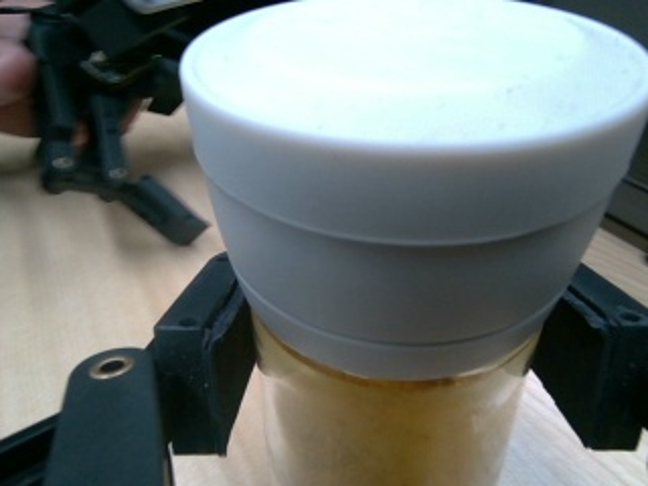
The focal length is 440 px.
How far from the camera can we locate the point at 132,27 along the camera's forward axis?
0.183 meters

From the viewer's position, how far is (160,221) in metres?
0.195

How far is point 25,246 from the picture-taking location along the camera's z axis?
0.204m

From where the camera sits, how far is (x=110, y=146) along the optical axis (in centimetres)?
18.7

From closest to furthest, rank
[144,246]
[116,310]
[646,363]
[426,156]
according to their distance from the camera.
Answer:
[426,156] → [646,363] → [116,310] → [144,246]

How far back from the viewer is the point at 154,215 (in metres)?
0.195

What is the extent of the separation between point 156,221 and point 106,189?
24 millimetres

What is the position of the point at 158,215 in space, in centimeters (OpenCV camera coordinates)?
(-7.1, -1.2, 19.4)

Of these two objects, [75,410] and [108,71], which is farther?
[108,71]

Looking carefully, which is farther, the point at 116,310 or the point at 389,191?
the point at 116,310

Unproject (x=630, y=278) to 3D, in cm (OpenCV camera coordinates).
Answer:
(12.8, 1.5, 17.5)

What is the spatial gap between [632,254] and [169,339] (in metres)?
0.199

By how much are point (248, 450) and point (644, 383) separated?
0.292ft

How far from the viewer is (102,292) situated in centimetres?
18.1

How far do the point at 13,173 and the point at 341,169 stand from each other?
0.275 m

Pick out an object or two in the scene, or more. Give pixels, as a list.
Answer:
- jar (406, 304)

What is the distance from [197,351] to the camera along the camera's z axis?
0.224 feet

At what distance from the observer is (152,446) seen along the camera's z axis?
0.171 ft
